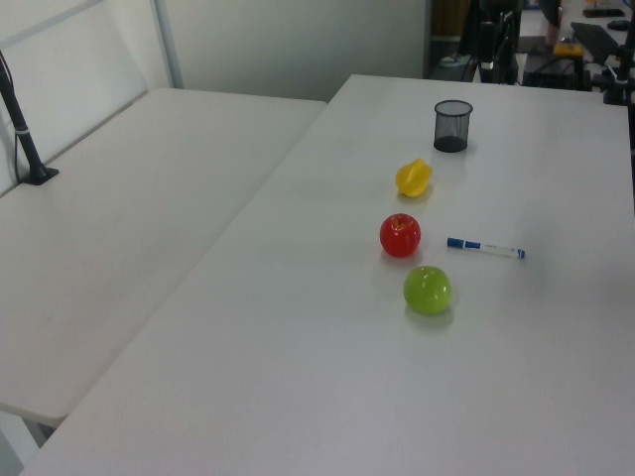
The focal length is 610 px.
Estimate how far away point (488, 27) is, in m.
0.971
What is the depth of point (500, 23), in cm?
98.8
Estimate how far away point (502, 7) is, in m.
0.975
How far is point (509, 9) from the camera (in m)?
0.975
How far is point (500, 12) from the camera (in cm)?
98.0
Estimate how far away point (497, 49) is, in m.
1.003
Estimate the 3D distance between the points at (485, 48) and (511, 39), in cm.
8.0
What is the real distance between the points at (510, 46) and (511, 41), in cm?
1.4
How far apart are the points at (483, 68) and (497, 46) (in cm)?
4.1
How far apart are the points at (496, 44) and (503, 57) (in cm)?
9.6
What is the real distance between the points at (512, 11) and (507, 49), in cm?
11.1
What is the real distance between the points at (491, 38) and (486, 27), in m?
0.019
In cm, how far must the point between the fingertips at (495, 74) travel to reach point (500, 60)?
4.6
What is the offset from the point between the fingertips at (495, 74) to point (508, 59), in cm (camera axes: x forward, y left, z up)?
1.9, -2.9, 3.2
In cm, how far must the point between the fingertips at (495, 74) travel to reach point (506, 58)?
4.7
